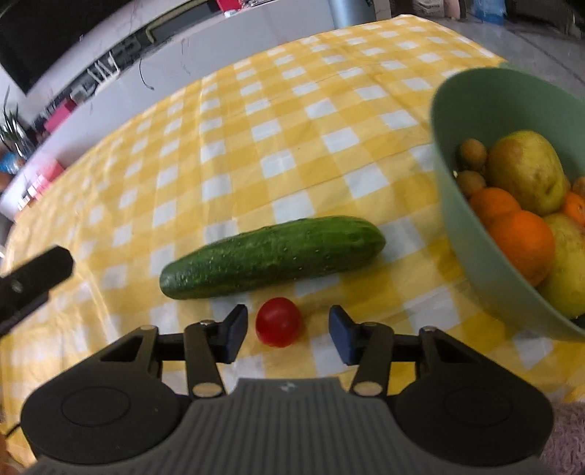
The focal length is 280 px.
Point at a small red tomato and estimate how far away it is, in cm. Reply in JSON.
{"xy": [278, 321], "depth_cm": 15.1}
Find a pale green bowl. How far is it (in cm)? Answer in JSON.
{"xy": [457, 204], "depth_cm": 9.5}
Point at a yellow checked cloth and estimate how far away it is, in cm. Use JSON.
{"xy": [255, 139], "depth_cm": 26.4}
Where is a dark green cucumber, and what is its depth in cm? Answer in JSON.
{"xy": [272, 256], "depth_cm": 15.8}
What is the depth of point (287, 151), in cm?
24.2
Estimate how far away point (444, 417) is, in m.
0.042
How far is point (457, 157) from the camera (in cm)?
16.0
